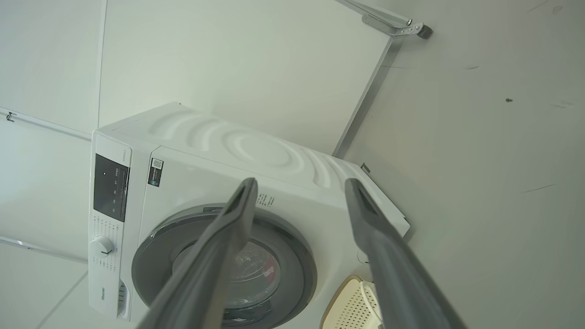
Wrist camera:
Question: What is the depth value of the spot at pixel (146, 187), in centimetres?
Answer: 49

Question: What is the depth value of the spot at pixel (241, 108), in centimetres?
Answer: 102

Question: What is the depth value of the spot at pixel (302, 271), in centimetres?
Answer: 59

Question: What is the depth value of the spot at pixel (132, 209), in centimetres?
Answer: 51

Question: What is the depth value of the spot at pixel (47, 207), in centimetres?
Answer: 116

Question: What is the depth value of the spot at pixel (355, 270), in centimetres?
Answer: 69

